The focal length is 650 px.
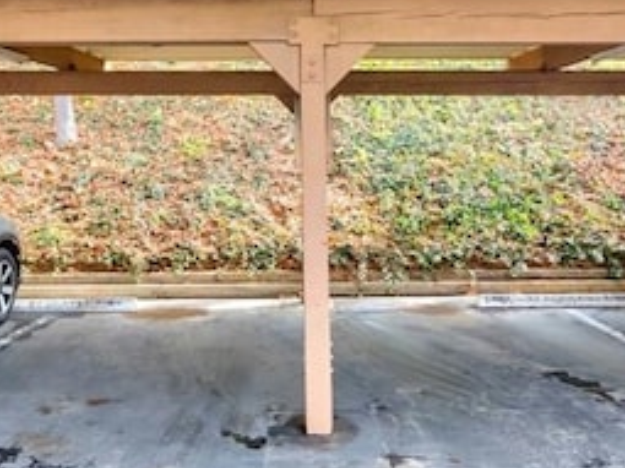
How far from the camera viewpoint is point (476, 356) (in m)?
4.76

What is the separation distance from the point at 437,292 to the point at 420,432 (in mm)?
3133

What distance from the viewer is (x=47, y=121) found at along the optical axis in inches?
372

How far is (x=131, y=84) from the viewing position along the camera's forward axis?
5.48 m

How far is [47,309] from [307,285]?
11.8 feet

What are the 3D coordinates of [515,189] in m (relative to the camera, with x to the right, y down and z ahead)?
(2.48, -0.58, 7.83)

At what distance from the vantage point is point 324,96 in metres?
3.32

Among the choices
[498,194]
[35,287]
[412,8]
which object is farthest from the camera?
[498,194]

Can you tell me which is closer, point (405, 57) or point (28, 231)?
point (405, 57)

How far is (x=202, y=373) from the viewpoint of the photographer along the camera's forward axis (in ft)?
14.7

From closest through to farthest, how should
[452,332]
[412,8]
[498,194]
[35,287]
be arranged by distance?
[412,8] → [452,332] → [35,287] → [498,194]

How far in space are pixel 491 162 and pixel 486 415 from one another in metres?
5.20

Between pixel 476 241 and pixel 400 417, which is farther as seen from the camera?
pixel 476 241

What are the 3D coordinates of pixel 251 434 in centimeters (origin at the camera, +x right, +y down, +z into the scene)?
(-32, 102, 356)

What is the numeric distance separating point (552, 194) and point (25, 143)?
23.0 feet

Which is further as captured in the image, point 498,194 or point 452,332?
point 498,194

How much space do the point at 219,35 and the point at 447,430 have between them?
2405 millimetres

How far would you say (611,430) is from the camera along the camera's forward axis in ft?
11.7

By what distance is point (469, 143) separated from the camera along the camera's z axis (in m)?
8.86

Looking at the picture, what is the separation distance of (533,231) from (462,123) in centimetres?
269

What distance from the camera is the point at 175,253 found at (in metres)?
7.04

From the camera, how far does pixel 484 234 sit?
7.19 m
